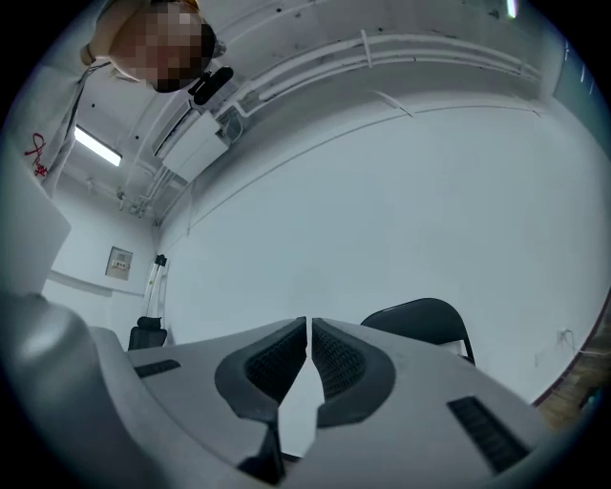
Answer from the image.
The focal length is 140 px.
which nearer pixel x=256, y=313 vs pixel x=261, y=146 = pixel x=256, y=313
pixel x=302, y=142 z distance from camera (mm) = 1064
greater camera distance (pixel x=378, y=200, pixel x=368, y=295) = pixel x=378, y=200
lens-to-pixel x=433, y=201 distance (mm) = 526
